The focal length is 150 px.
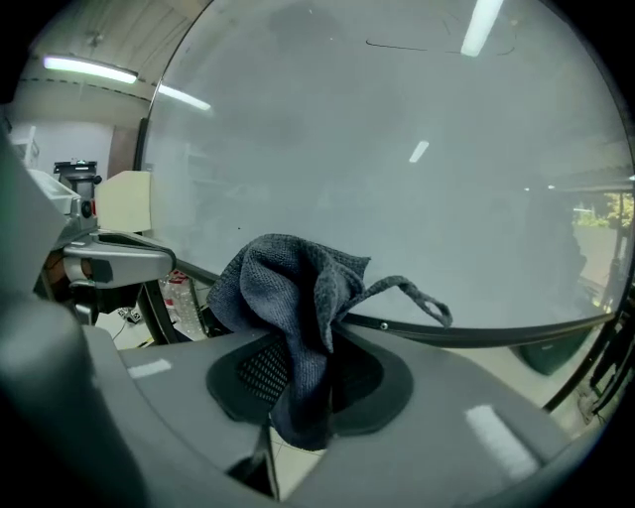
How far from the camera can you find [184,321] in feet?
2.464

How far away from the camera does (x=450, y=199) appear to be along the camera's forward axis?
6.47 inches

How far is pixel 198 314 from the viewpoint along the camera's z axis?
0.757 metres
